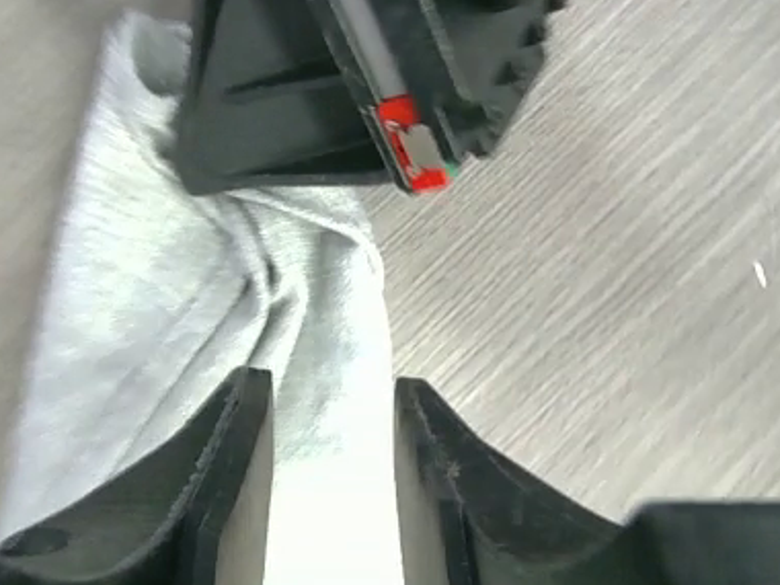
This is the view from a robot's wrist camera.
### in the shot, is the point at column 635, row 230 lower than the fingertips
No.

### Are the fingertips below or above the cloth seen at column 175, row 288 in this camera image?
The fingertips appear below the cloth seen at column 175, row 288 in the camera image.

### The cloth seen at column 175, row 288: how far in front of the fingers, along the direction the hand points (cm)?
6.8 cm in the pointing direction.

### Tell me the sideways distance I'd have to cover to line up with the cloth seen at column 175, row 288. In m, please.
Approximately 0.046 m left.

